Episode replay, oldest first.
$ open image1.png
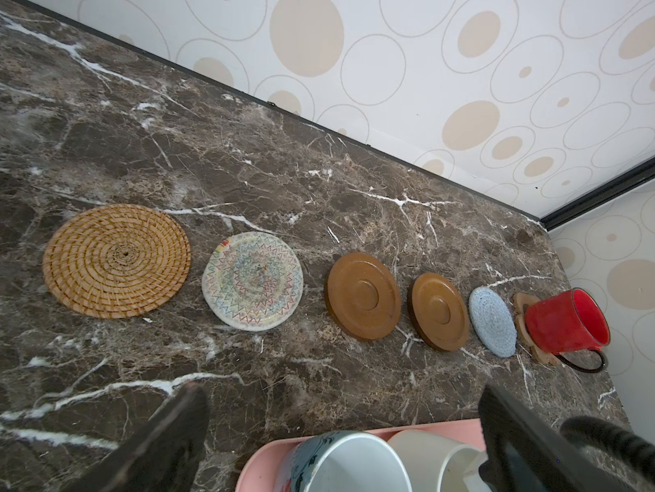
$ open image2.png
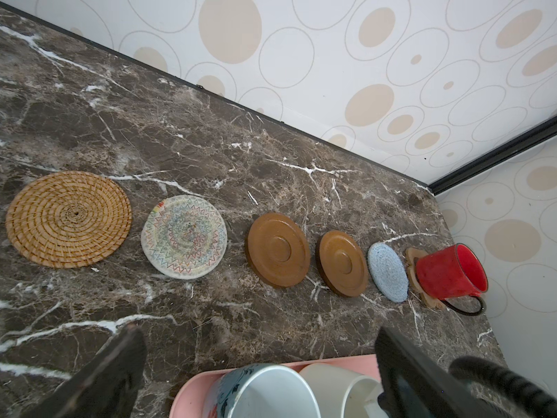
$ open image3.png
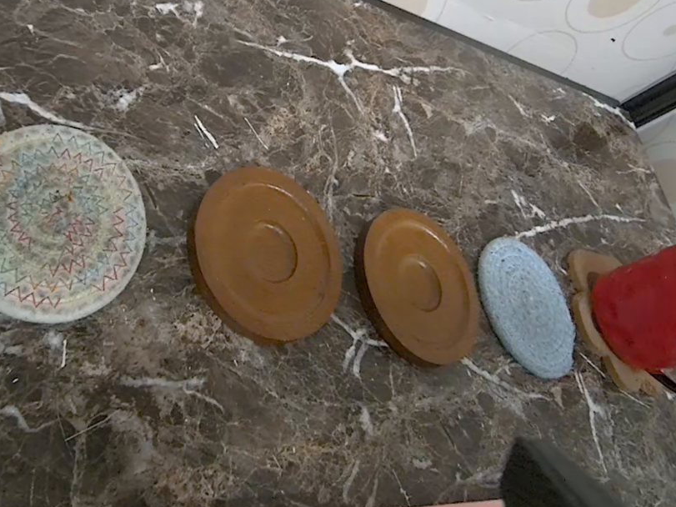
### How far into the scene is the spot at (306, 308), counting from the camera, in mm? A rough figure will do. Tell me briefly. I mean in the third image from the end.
That's 323 mm.

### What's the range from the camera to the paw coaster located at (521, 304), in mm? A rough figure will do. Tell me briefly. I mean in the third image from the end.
It's 496 mm away.

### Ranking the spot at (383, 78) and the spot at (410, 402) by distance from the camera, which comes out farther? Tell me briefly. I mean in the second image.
The spot at (383, 78) is farther.

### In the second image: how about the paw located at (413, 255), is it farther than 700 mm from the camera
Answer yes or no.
No

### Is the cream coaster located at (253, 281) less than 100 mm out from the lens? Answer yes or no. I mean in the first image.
No

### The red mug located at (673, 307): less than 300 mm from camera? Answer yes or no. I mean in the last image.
No

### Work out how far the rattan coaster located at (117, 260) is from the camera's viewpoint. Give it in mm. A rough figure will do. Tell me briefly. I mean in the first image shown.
About 262 mm from the camera.

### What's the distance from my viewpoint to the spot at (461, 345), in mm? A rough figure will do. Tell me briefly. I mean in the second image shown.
The depth is 508 mm.

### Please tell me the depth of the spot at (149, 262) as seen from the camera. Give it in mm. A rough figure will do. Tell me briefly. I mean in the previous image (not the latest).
That's 261 mm.

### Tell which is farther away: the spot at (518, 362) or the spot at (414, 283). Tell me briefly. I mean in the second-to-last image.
It's the spot at (518, 362).

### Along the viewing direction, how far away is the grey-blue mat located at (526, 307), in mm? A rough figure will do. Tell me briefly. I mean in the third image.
Around 515 mm.

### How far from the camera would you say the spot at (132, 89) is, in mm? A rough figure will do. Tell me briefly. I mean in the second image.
348 mm.

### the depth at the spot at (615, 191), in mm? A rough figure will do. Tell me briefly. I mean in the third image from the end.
611 mm.

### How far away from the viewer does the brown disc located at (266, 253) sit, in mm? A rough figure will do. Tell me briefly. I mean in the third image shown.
I'd estimate 365 mm.

